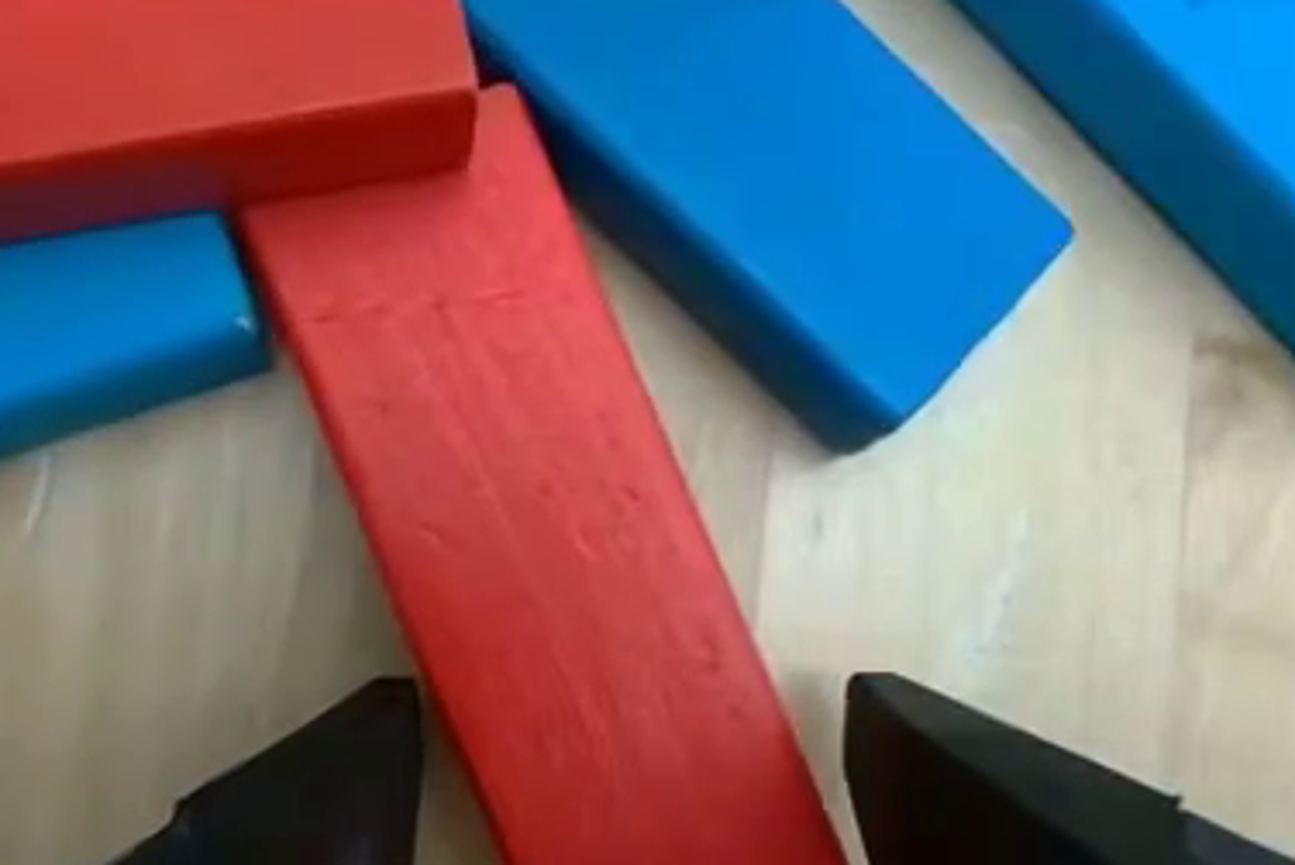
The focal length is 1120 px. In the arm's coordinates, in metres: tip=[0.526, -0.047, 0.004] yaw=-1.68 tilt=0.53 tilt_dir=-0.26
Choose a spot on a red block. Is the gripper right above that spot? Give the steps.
Red block: at (573, 711)
Going straight down, the gripper lands at: (631, 716)
Error right in the picture ≈ -0.006 m
Error up in the picture ≈ 0.000 m
Picture right, in the arm's axes = (cos(yaw), sin(yaw)) = (cos(-1.68), sin(-1.68)) = (-0.109, -0.994)
Picture up, in the arm's axes = (-sin(yaw), cos(yaw)) = (0.994, -0.109)
Move = error right * picture right + error up * picture up = -0.006 * (-0.109, -0.994) + 0.000 * (0.994, -0.109) = (0.001, 0.006) m
New position = tip + move = (0.526, -0.047) + (0.001, 0.006) = (0.527, -0.041) m
Length of the move = sqrt(0.001^2 + 0.006^2) = 0.006 m
Lined up (within 0.02 m)? 0.006 < 0.02, so yes
